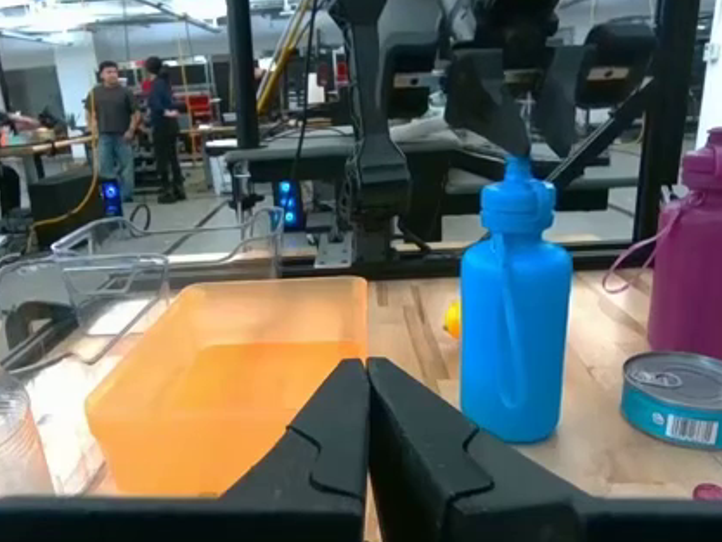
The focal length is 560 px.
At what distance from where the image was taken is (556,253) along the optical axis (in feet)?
1.202

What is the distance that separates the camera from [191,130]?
4.705 metres

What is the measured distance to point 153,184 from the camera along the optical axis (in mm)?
4692

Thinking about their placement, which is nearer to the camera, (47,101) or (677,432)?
(677,432)

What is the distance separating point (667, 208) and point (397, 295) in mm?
308

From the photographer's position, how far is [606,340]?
564 mm

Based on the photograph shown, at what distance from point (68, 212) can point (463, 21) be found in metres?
4.683

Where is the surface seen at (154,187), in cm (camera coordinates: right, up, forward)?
(-177.1, 71.2, 468.8)

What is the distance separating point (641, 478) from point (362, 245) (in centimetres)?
46.5

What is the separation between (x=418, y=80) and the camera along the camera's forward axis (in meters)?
0.407

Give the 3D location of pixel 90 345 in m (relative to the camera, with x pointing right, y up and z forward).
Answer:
(-0.295, -0.081, 0.587)

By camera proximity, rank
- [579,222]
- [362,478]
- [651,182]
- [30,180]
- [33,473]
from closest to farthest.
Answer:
1. [362,478]
2. [33,473]
3. [651,182]
4. [579,222]
5. [30,180]

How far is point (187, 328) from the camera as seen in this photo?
544 millimetres

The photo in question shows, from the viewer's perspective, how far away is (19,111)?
14.735ft

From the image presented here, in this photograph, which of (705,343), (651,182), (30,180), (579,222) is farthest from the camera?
(30,180)

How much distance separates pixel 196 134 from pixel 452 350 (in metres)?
4.546

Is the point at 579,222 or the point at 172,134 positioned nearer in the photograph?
the point at 579,222

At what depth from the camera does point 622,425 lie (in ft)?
1.391

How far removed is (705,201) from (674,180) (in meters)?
0.285

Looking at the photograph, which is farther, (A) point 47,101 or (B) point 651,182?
(A) point 47,101

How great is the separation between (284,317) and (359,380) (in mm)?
493

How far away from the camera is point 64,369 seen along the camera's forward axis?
1.764ft

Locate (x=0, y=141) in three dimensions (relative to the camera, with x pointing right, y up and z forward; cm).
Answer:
(-272.6, 98.5, 402.2)
